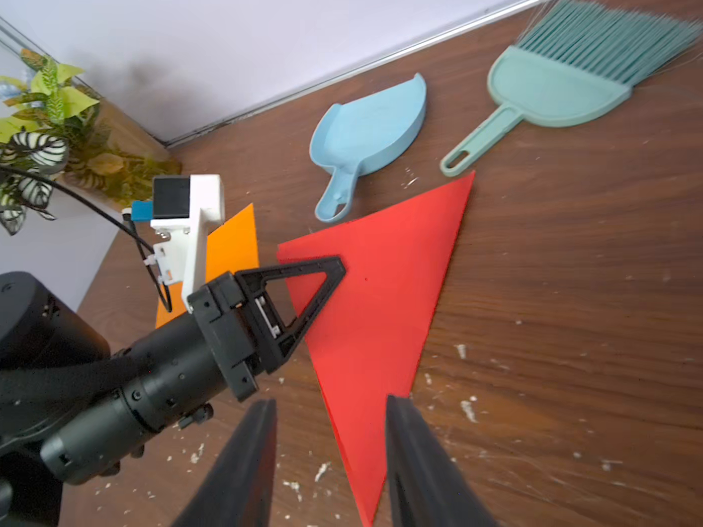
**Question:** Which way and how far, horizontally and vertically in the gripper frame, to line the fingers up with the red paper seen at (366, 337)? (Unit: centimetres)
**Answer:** Right 4 cm, down 10 cm

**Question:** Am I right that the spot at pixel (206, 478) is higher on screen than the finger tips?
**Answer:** No

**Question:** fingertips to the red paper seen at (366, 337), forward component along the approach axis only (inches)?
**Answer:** 5 in

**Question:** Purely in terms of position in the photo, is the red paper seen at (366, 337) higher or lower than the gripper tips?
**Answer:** Higher

